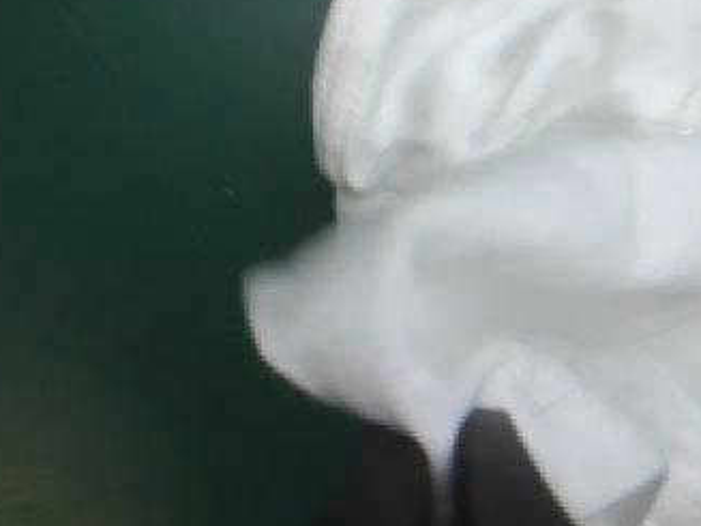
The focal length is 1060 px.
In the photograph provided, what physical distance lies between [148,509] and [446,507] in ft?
0.563

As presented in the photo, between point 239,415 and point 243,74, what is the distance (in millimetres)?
82

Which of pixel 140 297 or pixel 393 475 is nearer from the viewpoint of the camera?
pixel 393 475

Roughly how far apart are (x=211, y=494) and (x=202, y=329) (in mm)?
41

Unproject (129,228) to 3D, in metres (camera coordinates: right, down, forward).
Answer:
(-0.052, -0.008, 0.256)

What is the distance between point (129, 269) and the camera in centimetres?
25.8

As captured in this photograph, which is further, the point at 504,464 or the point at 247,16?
the point at 247,16

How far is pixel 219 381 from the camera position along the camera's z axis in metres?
0.261

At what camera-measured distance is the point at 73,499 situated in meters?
0.267

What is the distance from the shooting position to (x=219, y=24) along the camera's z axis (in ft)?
0.817

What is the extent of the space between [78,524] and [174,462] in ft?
0.091

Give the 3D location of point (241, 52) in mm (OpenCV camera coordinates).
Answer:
(-26, -49, 250)

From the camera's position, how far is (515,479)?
0.098 metres

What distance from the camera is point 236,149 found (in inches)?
9.94

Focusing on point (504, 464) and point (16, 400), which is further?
point (16, 400)

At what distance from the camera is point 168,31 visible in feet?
0.820

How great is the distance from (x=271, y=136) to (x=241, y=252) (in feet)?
0.094

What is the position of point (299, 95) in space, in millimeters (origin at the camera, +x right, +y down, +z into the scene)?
(-12, -40, 250)

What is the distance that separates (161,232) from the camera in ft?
0.840

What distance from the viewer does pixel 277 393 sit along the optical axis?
26.1 centimetres
